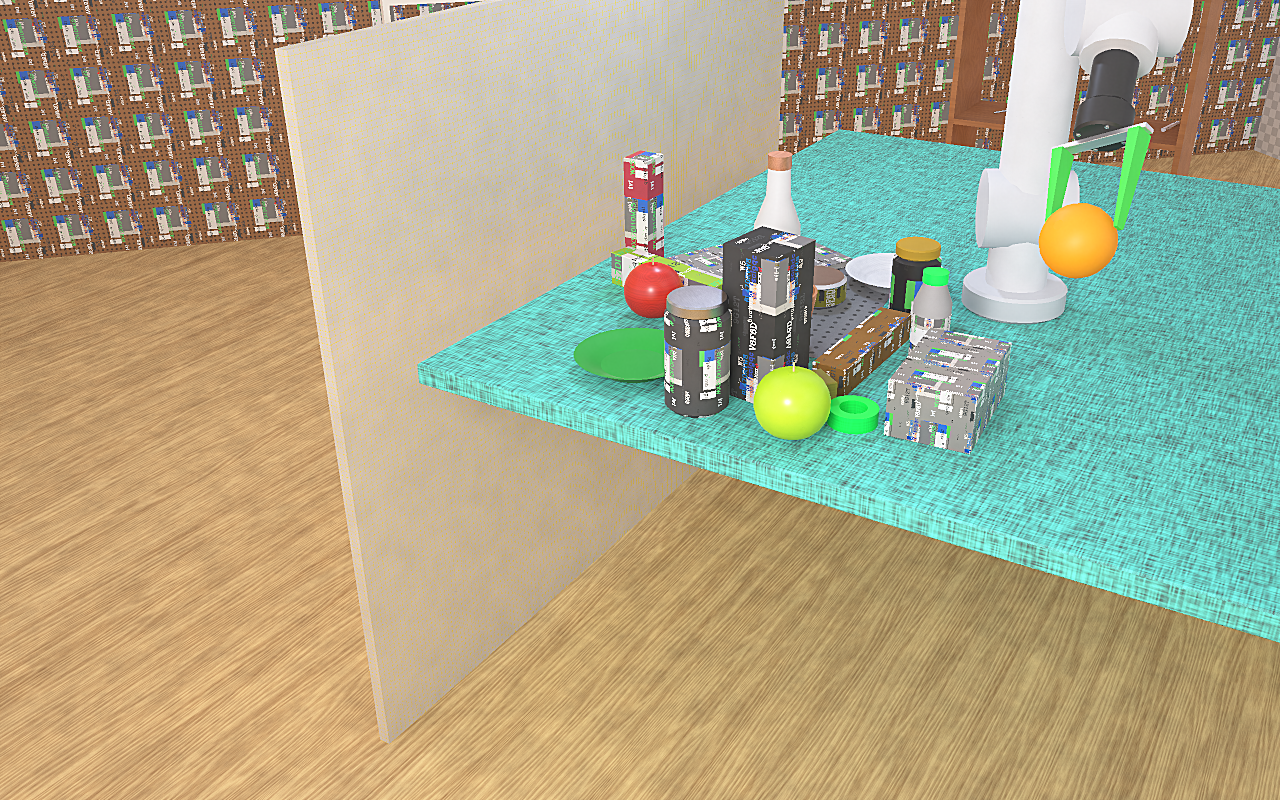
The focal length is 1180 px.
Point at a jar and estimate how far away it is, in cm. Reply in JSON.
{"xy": [911, 270], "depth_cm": 153.8}
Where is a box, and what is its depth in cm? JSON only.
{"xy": [767, 304], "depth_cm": 130.9}
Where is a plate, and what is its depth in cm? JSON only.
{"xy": [624, 354], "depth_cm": 149.3}
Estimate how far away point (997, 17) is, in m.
4.267
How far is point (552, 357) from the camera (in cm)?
149.8
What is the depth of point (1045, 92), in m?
1.455
